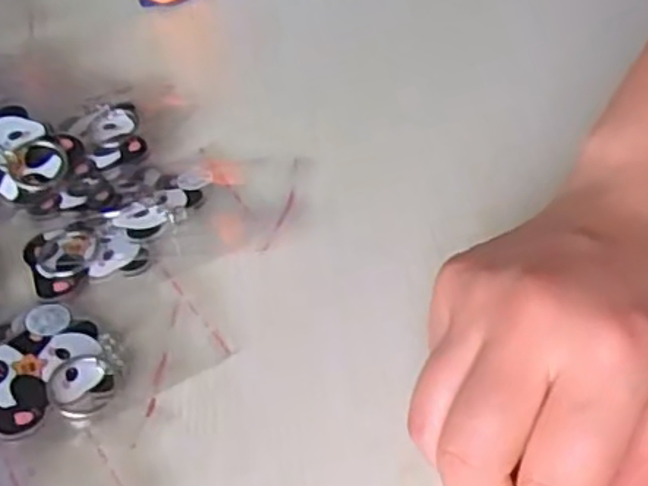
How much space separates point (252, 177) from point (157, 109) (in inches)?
2.58

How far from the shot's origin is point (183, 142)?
384 mm

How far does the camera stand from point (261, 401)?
29.9 centimetres

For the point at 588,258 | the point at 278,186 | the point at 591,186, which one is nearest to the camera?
the point at 588,258

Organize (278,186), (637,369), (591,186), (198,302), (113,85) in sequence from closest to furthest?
(637,369)
(591,186)
(198,302)
(278,186)
(113,85)

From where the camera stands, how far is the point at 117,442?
0.286m

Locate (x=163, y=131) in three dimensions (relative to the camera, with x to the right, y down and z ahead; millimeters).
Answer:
(-73, -51, 386)

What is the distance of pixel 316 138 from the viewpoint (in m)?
0.378

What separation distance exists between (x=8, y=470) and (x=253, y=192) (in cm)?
14.3

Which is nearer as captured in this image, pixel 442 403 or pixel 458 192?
pixel 442 403

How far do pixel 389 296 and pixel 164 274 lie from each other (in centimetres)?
8.9

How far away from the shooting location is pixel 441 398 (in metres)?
0.235

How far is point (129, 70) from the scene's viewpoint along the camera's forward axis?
421mm

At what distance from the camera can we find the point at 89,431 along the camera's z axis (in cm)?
28.9

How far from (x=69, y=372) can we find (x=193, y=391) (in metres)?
0.045

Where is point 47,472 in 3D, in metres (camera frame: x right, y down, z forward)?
(-0.091, 0.075, 0.280)

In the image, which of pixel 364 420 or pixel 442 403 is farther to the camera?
pixel 364 420

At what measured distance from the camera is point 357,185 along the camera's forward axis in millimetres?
363

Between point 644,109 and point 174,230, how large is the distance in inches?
7.20

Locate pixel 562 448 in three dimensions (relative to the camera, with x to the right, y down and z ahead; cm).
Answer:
(6.0, 5.2, 21.3)

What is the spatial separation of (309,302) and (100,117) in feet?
0.459

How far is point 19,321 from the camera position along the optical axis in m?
0.327

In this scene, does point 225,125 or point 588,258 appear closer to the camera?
point 588,258
